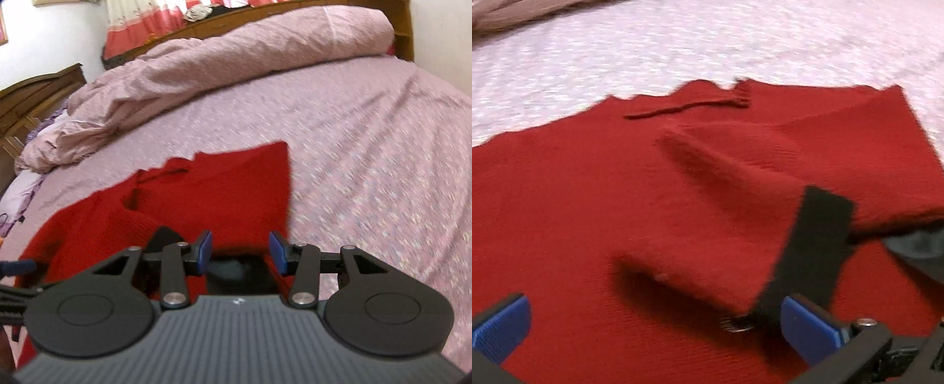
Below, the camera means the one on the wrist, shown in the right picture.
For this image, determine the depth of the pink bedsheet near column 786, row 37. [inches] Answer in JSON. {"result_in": 19.3}
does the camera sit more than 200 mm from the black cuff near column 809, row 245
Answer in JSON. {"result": true}
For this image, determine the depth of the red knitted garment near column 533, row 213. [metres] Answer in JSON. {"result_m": 0.267}
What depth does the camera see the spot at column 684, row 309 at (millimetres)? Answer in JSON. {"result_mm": 220}
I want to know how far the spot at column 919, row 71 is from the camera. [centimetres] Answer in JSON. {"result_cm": 44.0}
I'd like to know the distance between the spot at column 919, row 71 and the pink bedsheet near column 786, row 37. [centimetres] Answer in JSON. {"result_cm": 18.7}
